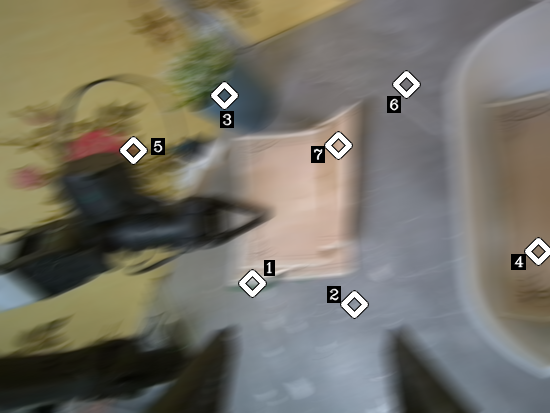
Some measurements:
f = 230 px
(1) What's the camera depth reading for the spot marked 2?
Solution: From the viewpoint of this photo, the spot marked 2 is 27.4 centimeters away.
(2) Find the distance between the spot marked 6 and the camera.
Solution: The camera's distance to the spot marked 6 comes out to 30.0 centimeters.
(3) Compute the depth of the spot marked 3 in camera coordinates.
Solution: Looking through the camera, the spot marked 3 is about 44.5 centimeters away.
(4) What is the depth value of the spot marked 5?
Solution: The z-distance from the camera to the spot marked 5 is 65.1 centimeters.
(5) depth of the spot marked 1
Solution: The camera's distance to the spot marked 1 comes out to 41.4 centimeters.
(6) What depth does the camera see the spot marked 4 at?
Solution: Relative to the camera, the spot marked 4 sits at a depth of 16.7 centimeters.
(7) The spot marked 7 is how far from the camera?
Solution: The estimated depth of the spot marked 7 from the camera is 32.3 centimeters.
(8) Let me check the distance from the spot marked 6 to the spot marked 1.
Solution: The direct distance between the spot marked 6 and the spot marked 1 works out to 37.5 centimeters.
